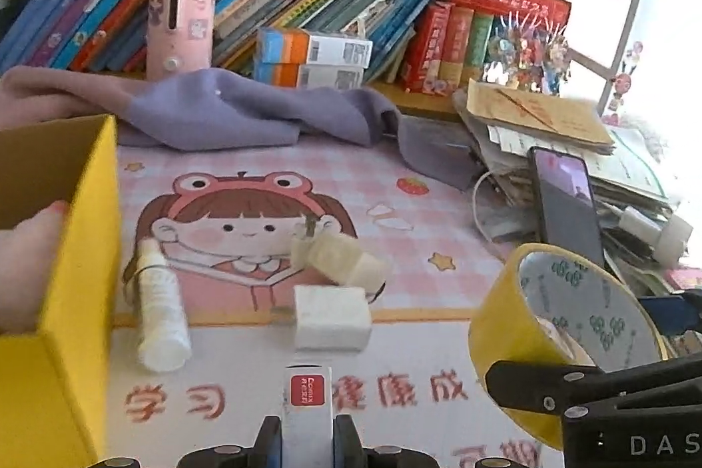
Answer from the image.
Suppose the image is mirrored across its horizontal midline. Is the white bottle located at (164, 348) then right or left of centre?
A. left
B. right
A
Turning the image 90 degrees counterclockwise, in which half would the yellow tape roll located at (553, 309) land, bottom or top?
A. top
B. bottom
A
Which has fewer pixel columns between it and the image's left edge: the yellow tape roll located at (553, 309) or the white bottle located at (164, 348)?
A. the yellow tape roll
B. the white bottle
B
